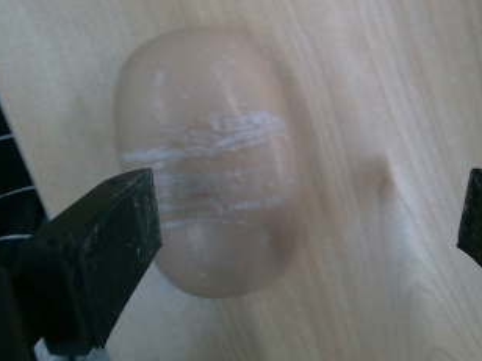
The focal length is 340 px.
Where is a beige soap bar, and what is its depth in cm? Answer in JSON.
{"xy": [205, 163], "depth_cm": 11.4}
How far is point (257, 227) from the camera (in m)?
0.123
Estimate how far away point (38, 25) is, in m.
0.123
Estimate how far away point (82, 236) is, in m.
0.060
